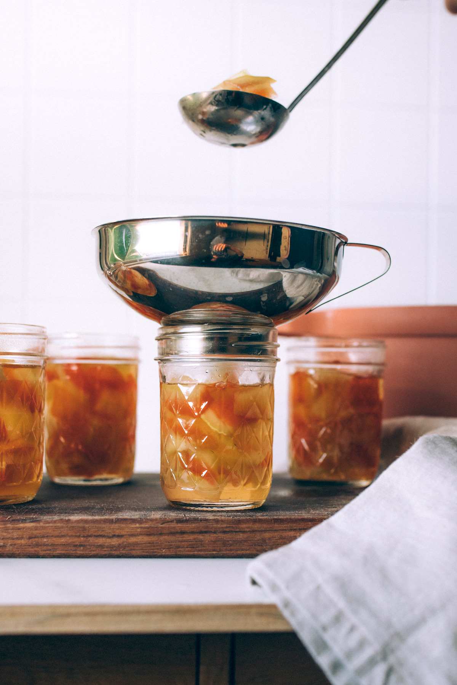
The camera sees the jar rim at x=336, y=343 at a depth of 0.516 metres.
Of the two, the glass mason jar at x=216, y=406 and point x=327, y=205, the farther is point x=327, y=205.
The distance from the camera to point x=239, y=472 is 0.408 metres.
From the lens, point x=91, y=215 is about 0.661 metres away.
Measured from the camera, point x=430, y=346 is 0.588 metres away.
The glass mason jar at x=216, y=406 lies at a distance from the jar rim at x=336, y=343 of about 0.141 metres.
